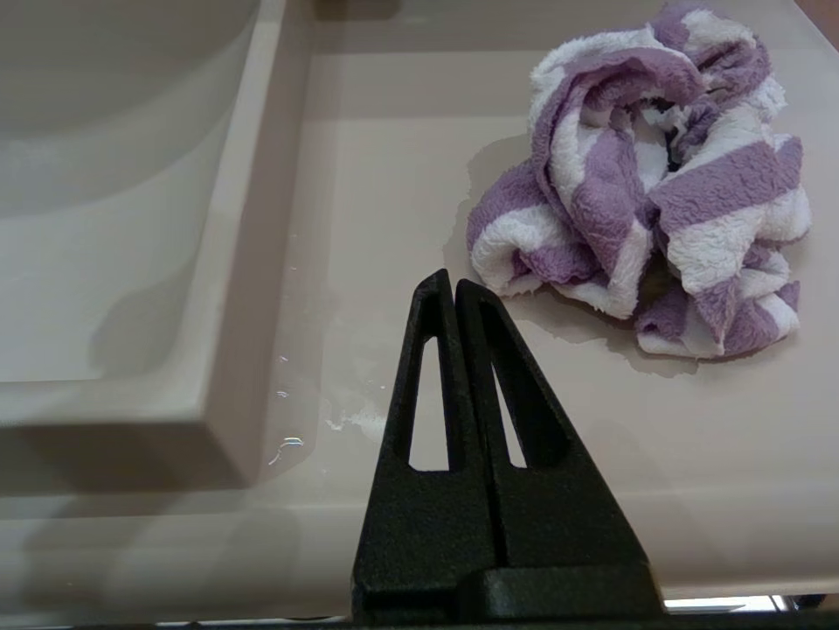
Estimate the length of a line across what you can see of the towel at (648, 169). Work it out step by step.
Actual span ≈ 13.6 cm
Opposite edges: (528, 123), (808, 231)
Apparent span = √((808 − 528)² + (231 − 123)²) = 300 px
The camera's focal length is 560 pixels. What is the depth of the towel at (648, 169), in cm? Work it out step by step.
Distance = focal length × actual span ÷ apparent span = 560 × 13.6 ÷ 300 = 25.4 cm
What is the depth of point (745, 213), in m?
0.214
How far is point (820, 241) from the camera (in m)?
0.276
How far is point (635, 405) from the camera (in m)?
0.230
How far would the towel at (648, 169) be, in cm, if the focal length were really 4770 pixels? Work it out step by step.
Distance = focal length × actual span ÷ apparent span = 4770 × 13.6 ÷ 300 = 216.2 cm
